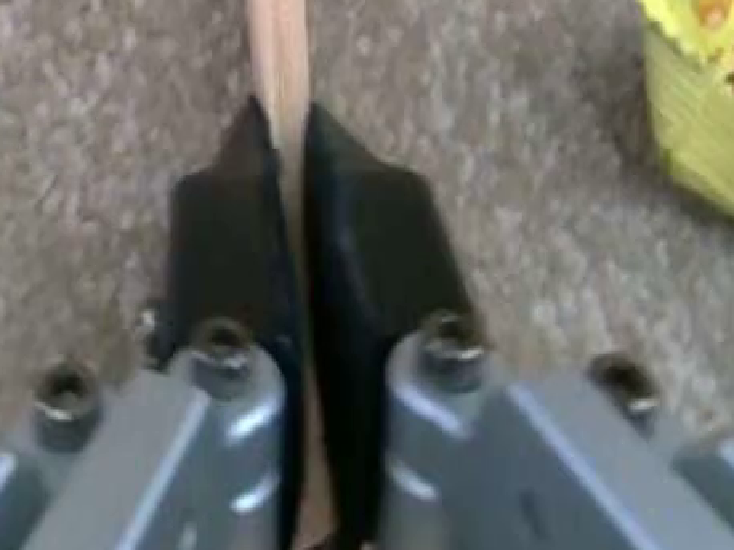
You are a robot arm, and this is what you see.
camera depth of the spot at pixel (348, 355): 104 mm
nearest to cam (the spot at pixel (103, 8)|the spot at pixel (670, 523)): the spot at pixel (670, 523)
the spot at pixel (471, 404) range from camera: 95 mm
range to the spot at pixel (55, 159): 136 mm
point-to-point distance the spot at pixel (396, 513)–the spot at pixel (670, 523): 33 mm
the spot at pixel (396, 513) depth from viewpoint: 99 mm
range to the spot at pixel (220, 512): 89 mm
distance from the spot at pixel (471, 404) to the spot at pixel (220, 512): 30 mm
